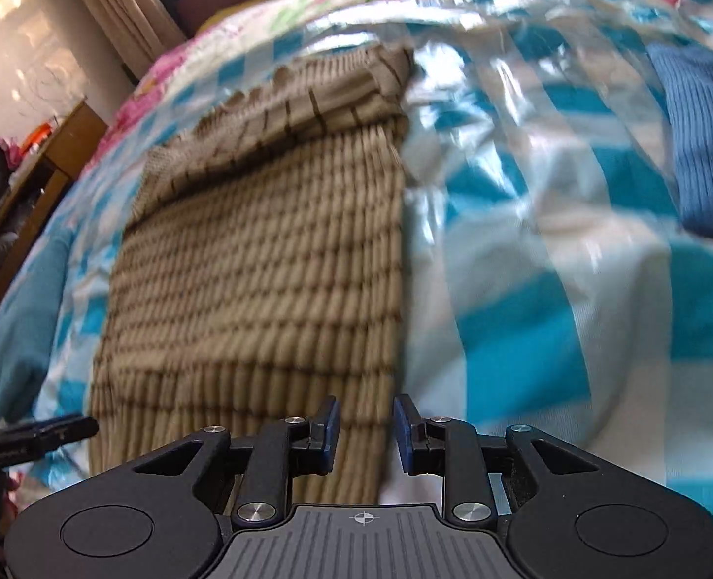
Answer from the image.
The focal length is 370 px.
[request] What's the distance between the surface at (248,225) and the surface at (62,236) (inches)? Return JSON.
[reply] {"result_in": 20.1}
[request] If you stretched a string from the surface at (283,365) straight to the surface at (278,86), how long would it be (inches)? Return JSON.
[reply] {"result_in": 15.3}
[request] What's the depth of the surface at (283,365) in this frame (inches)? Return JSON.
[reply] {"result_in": 7.7}
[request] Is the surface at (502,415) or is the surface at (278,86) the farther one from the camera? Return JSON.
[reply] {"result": "surface at (278,86)"}
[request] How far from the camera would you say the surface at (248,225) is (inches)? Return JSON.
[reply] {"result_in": 11.7}
